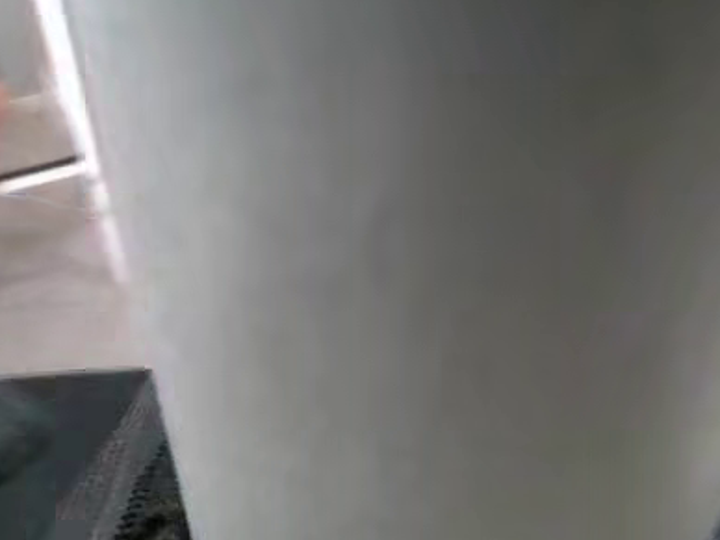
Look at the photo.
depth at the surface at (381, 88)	3.9 centimetres
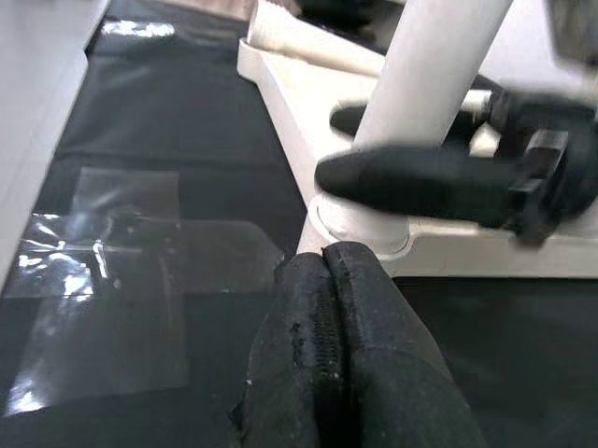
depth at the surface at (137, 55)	41.6 centimetres
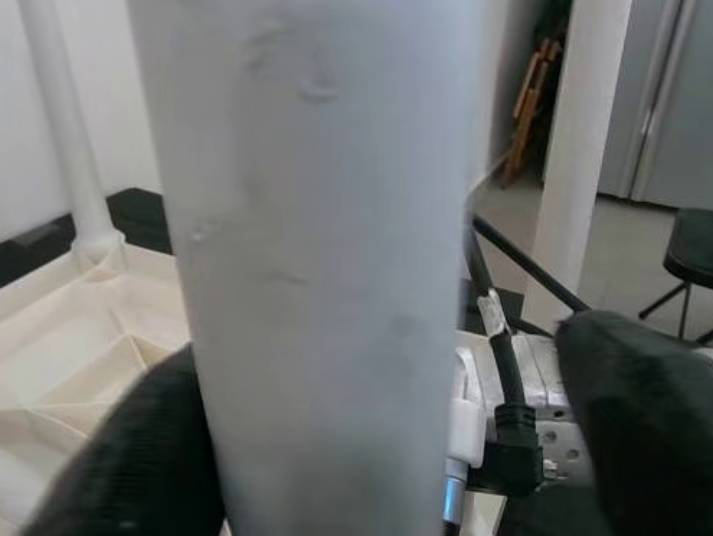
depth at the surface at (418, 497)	7.4 centimetres
